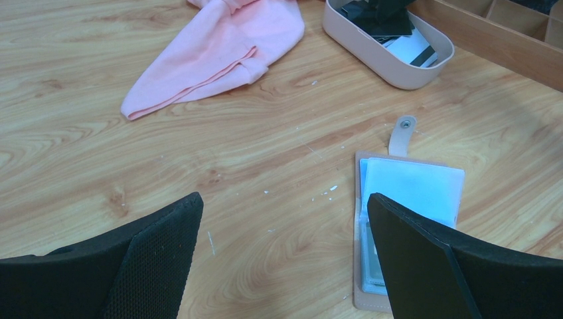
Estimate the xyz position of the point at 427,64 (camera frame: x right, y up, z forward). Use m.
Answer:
(0.193, 0.134, 0.391)

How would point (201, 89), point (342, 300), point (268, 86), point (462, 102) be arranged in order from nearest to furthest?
point (342, 300) → point (201, 89) → point (268, 86) → point (462, 102)

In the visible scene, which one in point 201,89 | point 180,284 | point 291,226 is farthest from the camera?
point 201,89

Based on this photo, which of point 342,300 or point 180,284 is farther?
point 342,300

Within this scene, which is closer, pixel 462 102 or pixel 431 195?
pixel 431 195

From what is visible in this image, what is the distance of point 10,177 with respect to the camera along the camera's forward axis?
0.27 m

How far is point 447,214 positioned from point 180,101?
31.4cm

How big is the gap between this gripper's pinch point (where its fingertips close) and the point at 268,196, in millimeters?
140

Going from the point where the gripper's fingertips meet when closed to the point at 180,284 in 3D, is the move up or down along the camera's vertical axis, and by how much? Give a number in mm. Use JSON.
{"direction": "down", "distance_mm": 33}

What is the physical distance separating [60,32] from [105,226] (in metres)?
0.29

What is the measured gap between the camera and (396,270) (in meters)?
0.11

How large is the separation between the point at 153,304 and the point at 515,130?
1.486 ft

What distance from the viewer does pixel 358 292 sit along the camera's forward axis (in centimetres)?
24.9

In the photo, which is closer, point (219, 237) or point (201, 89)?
point (219, 237)

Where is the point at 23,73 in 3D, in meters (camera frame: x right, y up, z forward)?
(-0.308, 0.104, 0.332)

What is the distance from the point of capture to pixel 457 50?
44.9 cm

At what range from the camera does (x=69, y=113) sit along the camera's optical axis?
31.1 cm

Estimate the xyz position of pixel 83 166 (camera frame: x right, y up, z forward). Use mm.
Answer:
(-201, -4, 282)

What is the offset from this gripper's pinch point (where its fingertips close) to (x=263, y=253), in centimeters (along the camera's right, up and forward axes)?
(-2.0, -6.3, 10.9)

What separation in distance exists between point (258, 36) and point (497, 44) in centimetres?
35.5

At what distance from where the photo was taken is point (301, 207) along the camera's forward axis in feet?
0.94

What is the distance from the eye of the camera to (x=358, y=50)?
39.0cm

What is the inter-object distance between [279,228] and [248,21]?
0.968 feet

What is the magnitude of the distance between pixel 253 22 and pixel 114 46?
18.6 cm

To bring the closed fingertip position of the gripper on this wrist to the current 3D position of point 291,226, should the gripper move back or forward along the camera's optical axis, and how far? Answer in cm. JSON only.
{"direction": "forward", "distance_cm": 12.4}

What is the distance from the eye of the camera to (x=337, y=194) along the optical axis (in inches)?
11.68

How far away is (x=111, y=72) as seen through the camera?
1.143 feet
